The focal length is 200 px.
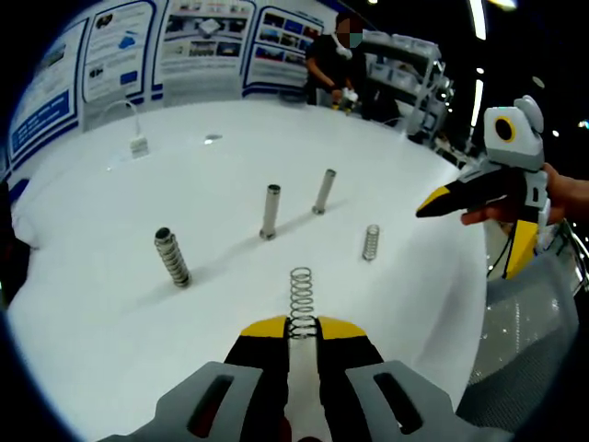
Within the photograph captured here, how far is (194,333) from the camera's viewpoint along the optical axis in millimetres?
111

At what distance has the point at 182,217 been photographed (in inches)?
7.48

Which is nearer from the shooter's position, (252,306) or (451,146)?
(252,306)

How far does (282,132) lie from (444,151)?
5.638 metres

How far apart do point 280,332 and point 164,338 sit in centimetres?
9.6

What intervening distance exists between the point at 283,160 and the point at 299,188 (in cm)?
9.3

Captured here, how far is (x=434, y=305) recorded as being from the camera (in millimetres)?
169

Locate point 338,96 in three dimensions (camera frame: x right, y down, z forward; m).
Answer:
(0.288, -0.924, 1.153)

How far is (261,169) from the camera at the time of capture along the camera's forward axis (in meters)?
0.299

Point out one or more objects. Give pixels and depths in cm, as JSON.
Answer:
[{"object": "spring", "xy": [301, 293], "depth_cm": 15.8}]

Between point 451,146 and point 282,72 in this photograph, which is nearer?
point 282,72

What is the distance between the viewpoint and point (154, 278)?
0.131 m

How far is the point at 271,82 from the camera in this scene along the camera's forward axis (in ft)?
6.134

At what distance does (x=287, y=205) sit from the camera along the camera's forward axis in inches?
9.59

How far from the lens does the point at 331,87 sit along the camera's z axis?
1140 millimetres

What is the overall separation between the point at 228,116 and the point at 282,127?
19.5cm

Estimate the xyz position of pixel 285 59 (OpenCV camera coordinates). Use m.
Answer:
(-0.144, -1.998, 1.715)

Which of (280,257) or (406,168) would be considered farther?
(406,168)
